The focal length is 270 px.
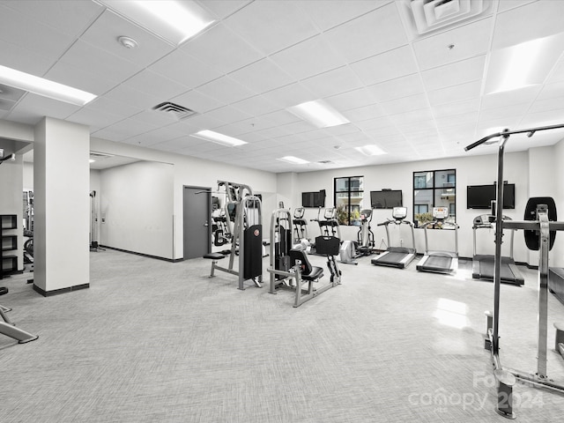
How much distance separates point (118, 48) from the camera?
2609 millimetres

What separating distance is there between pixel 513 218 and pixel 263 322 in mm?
7783

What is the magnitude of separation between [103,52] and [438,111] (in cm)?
460

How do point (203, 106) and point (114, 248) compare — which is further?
point (114, 248)

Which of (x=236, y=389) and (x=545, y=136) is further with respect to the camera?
(x=545, y=136)

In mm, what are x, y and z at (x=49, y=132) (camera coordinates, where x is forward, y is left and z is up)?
(4477, 3909, 1328)

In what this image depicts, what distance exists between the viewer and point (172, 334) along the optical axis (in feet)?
10.4

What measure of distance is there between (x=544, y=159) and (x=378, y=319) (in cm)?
637

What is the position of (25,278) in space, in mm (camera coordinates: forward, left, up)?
(5676, 5483, -1420)

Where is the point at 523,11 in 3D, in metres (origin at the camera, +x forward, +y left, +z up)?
(2.10, -1.90, 1.58)

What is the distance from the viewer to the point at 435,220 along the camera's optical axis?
7805mm

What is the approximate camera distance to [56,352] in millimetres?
2771

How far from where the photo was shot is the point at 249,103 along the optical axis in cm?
396

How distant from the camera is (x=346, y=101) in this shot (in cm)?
392

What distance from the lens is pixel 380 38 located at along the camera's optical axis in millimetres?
2455

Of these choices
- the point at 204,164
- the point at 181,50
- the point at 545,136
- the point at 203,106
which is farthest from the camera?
the point at 204,164

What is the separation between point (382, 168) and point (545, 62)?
6481mm

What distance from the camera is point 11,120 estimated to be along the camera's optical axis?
459cm

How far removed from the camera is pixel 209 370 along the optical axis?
2.46 meters

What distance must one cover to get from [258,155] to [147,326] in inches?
210

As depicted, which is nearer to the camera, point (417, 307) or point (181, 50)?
point (181, 50)

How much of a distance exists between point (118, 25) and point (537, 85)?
475 cm

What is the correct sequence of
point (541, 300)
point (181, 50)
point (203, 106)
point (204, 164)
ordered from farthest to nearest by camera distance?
point (204, 164) → point (203, 106) → point (181, 50) → point (541, 300)
